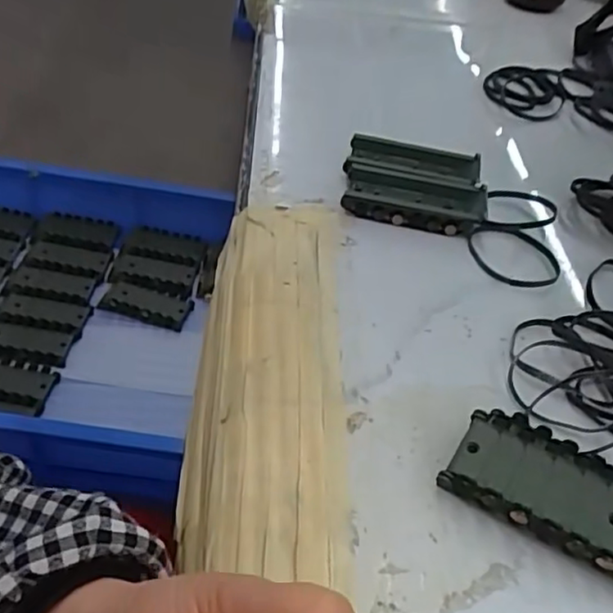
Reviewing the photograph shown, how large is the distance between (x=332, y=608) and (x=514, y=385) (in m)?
0.22

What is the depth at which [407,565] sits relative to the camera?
0.869 feet

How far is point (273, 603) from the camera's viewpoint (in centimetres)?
16.1

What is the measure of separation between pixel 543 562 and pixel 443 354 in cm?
12.6

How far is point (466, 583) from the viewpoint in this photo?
262 millimetres

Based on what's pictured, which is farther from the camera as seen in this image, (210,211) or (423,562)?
(210,211)

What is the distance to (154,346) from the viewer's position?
0.66 metres

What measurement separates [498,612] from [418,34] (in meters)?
0.62

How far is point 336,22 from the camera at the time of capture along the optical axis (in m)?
0.72

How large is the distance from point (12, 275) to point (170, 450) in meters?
0.33

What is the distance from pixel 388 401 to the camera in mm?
332

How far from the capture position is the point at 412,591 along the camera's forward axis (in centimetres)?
25.7

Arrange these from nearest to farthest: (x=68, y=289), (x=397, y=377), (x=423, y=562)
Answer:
1. (x=423, y=562)
2. (x=397, y=377)
3. (x=68, y=289)

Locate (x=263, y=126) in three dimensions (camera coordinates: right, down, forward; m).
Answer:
(-0.035, -0.143, 0.522)

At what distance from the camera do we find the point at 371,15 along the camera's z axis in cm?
72.0

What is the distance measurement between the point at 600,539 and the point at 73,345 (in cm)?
52.2

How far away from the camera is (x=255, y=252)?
0.41m

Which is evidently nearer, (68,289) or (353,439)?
(353,439)

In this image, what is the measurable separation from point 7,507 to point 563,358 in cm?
29.5

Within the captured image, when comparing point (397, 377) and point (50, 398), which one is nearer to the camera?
point (397, 377)

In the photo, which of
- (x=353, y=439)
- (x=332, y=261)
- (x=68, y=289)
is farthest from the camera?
(x=68, y=289)

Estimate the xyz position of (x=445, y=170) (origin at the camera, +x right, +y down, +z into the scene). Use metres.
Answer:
(0.103, -0.099, 0.481)

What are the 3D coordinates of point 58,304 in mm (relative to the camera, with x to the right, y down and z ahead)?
(-264, 0, 667)
